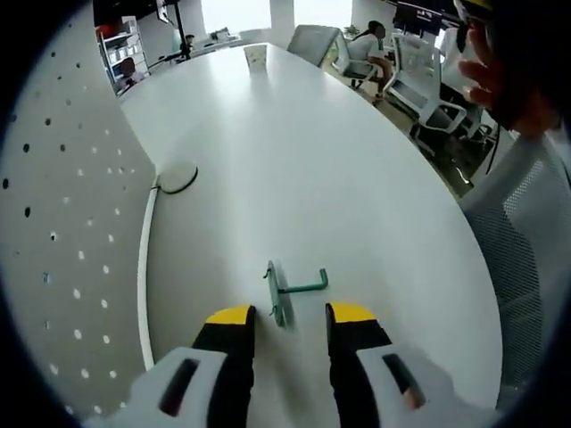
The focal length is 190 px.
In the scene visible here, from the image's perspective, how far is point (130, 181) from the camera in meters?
0.135

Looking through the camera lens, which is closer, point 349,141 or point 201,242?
point 201,242

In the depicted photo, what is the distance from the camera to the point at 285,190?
0.581 feet

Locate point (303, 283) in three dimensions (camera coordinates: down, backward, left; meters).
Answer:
(0.048, -0.132, -0.011)

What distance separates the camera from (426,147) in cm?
120.7

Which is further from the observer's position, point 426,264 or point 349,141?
point 349,141

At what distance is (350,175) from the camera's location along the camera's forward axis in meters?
0.187

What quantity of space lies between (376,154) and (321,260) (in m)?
0.153

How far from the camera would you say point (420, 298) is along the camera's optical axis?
0.387ft

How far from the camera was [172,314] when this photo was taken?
0.117 m

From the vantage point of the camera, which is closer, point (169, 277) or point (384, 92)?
point (169, 277)

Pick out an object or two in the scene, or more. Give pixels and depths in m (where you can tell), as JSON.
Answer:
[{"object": "small white cup", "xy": [256, 56]}, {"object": "white worktop", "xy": [294, 152], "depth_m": 0.207}, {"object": "black cable", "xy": [186, 185]}, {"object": "white perforated mounting plate", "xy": [62, 259]}, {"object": "green hook assembly", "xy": [276, 295], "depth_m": 0.118}]

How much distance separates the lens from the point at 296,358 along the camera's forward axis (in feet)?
0.337

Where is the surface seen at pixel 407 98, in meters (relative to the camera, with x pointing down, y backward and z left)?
(-0.816, -0.904, -0.814)

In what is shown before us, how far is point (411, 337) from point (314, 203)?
0.477 ft

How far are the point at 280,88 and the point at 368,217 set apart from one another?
32.2 centimetres

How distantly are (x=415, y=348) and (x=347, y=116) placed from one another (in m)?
0.307

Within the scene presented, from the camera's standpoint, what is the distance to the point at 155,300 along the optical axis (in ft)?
0.398
